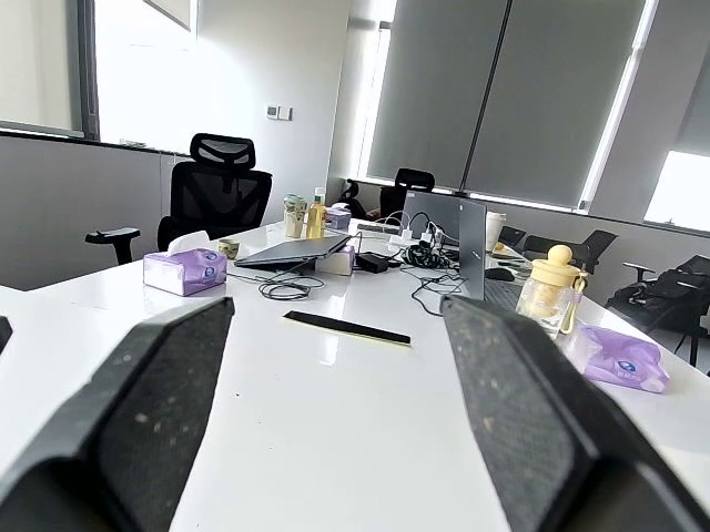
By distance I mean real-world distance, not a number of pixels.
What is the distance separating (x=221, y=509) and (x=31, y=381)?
0.838 feet

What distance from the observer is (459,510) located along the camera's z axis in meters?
0.278

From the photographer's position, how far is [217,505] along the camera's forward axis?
0.824ft

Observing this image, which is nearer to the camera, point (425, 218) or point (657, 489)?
point (657, 489)

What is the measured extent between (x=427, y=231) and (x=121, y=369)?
1360mm

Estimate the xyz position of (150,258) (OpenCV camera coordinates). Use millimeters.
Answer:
(-345, -47, 603)

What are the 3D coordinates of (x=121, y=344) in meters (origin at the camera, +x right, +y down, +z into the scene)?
(-0.045, 0.012, 0.068)

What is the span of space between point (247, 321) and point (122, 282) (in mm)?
268

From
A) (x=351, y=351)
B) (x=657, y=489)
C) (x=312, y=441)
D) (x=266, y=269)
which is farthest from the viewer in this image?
(x=266, y=269)

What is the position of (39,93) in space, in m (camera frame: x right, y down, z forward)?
(-1.242, -0.782, 1.345)

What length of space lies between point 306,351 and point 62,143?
153.8 cm

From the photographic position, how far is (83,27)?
1428mm

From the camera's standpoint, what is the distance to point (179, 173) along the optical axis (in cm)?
157.9

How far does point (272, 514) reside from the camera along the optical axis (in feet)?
0.826

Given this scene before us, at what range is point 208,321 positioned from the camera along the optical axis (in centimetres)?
8.7

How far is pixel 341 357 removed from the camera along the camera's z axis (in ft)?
1.579

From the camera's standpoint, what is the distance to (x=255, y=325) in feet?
1.760

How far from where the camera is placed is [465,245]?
91.7 cm

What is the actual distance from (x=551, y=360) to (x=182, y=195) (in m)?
1.792

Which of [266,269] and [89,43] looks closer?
[266,269]

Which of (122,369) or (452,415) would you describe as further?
(452,415)

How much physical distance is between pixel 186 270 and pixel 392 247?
0.842 m

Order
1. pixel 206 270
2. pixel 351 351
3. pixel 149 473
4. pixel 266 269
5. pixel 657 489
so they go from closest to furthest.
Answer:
pixel 657 489 < pixel 149 473 < pixel 351 351 < pixel 206 270 < pixel 266 269
